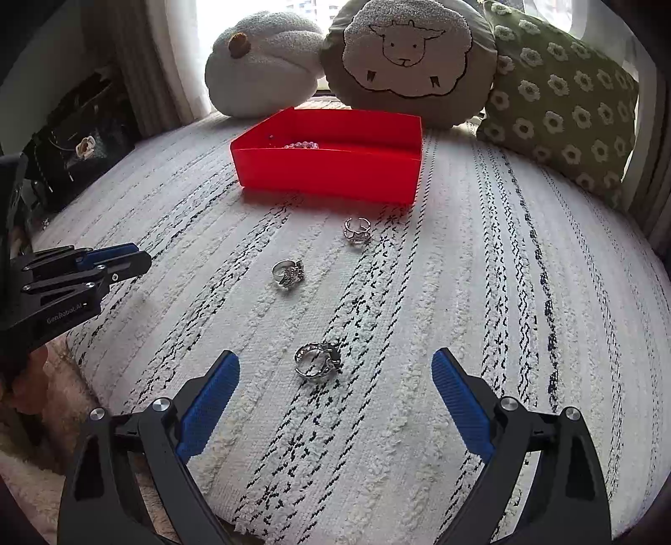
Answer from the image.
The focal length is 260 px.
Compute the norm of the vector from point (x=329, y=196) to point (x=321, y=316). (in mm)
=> Roughly 142mm in a straight line.
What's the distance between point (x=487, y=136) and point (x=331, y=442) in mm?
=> I'd say 551mm.
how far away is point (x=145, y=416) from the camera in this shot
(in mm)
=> 57mm from the camera.
